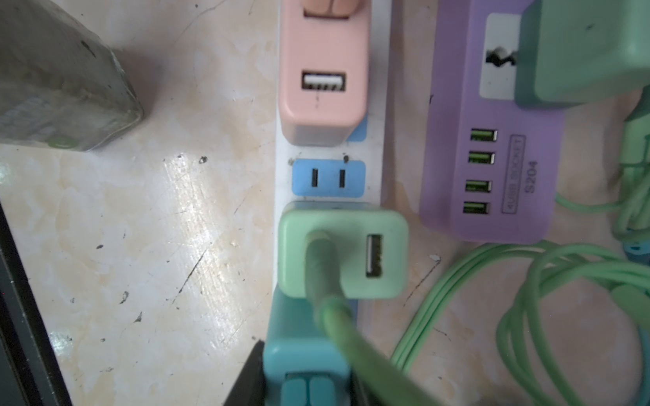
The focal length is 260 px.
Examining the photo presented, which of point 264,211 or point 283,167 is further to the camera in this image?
point 264,211

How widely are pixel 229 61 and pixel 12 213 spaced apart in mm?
149

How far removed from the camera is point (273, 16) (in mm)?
140

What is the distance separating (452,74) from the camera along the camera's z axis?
0.130m

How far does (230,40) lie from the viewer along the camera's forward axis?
0.139 m

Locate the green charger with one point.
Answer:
(342,260)

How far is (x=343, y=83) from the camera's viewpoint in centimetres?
7.5

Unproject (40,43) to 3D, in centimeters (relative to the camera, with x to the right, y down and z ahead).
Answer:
(-9.8, -5.2, 8.4)

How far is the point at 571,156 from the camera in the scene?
16.3 cm

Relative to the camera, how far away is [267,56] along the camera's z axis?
5.58 inches

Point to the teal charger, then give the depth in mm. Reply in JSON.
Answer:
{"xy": [299, 346], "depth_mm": 71}

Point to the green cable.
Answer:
[348,333]

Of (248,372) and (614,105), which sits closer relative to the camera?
(248,372)

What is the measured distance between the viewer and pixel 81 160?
13.9 cm

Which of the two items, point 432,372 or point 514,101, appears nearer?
point 514,101

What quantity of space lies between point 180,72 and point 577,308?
0.267 meters

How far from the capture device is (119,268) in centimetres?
14.6

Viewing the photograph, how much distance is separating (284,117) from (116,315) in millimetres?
157

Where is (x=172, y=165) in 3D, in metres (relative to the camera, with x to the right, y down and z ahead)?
(-0.086, -0.020, 0.143)

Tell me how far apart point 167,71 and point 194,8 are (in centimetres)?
3.5
